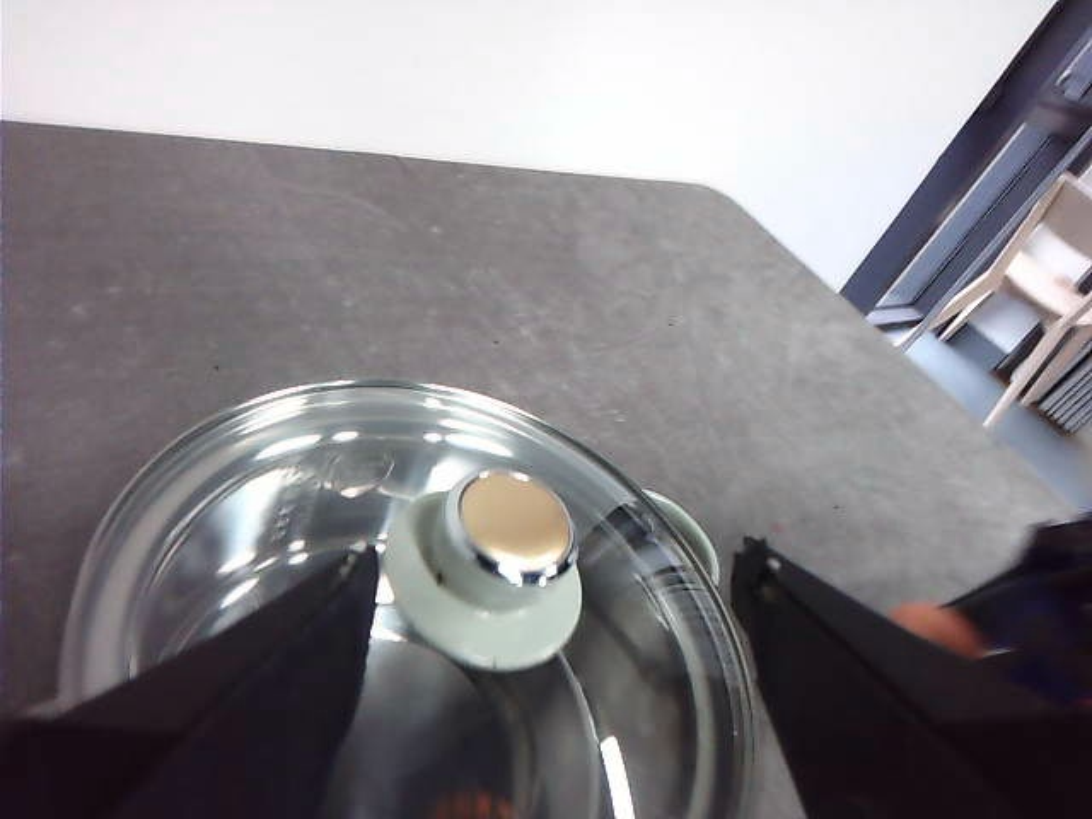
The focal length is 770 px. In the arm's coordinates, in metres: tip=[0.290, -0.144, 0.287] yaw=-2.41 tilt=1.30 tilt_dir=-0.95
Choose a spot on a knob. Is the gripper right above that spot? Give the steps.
Knob: at (499, 545)
Where the gripper would land: below the image
Offset right in the image ~ 0.012 m
Offset up in the image ~ 0.079 m
Image right, in the arm's axes = (cos(yaw), sin(yaw)) = (cos(-2.41), sin(-2.41)) = (-0.744, -0.668)
Image up, in the arm's axes = (-sin(yaw), cos(yaw)) = (0.668, -0.744)
Move = offset right * image right + offset up * image up = 0.012 * (-0.744, -0.668) + 0.079 * (0.668, -0.744) = (0.044, -0.067) m
Target = tip + move = (0.290, -0.144) + (0.044, -0.067) = (0.334, -0.211) m
Distance to move = sqrt(0.044**2 + (-0.067)**2) = 0.080 m
Lined up (within 0.02 m)? 0.080 >= 0.02, so no
